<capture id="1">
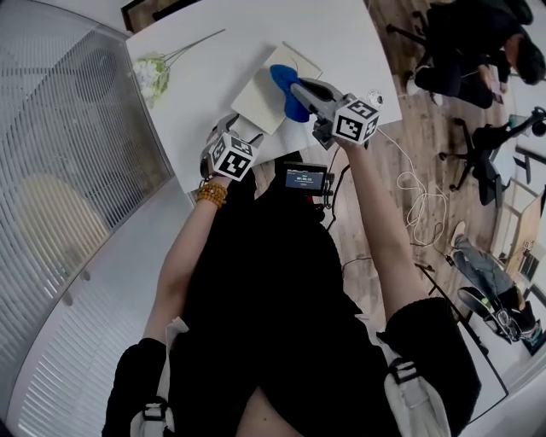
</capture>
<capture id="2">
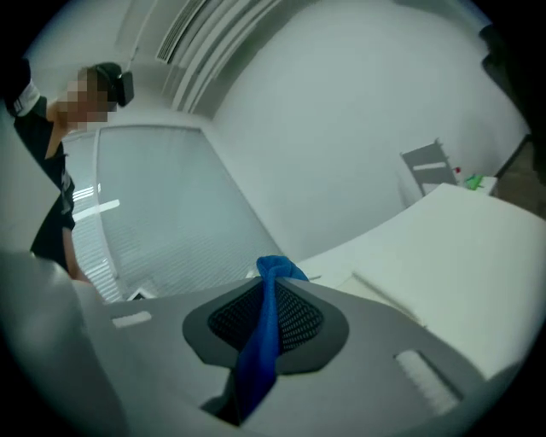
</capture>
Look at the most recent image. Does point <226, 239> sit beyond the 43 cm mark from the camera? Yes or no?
yes
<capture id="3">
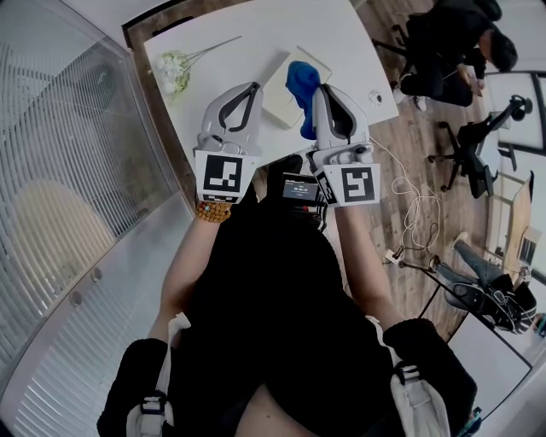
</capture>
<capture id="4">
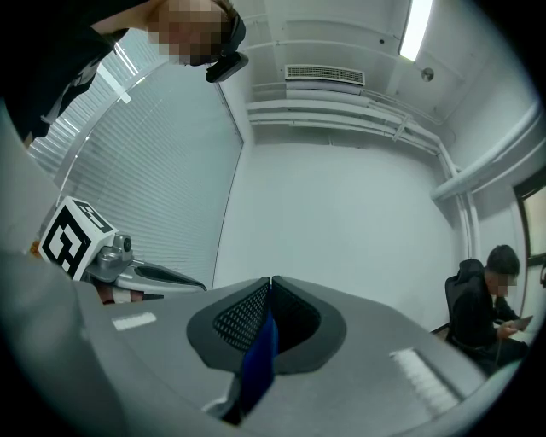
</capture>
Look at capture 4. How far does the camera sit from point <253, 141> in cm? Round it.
172
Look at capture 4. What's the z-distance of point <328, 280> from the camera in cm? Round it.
109
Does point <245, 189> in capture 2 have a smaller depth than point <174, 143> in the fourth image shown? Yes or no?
no
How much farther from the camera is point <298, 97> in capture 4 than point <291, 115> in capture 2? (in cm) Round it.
20
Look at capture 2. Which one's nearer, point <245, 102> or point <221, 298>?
point <221, 298>
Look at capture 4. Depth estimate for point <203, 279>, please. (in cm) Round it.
89
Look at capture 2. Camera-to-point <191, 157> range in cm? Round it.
104
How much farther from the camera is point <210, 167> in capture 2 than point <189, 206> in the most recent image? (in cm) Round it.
40
